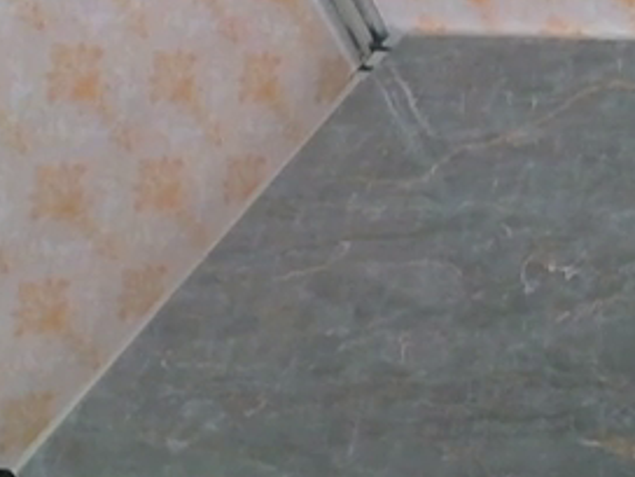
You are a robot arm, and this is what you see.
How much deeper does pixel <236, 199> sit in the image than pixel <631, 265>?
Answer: around 0.33 m
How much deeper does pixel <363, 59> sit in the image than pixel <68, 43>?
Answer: around 0.18 m
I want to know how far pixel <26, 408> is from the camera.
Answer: around 0.75 m
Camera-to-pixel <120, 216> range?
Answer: around 0.77 m
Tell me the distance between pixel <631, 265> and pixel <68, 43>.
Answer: around 0.45 m
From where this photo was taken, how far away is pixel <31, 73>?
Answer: around 0.70 m
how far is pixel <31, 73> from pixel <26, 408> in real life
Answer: around 0.27 m
